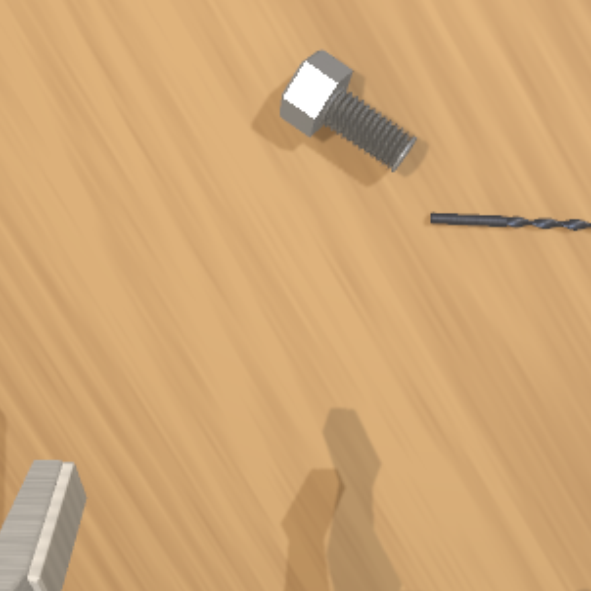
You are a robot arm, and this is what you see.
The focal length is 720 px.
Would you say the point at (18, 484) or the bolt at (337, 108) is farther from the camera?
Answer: point at (18, 484)
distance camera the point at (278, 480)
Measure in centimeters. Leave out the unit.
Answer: 23
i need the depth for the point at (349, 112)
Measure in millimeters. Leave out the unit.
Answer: 197
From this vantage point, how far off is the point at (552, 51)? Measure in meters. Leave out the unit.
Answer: 0.20
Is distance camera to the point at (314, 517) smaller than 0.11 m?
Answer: No.
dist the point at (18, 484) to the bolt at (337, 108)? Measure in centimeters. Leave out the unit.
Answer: 17
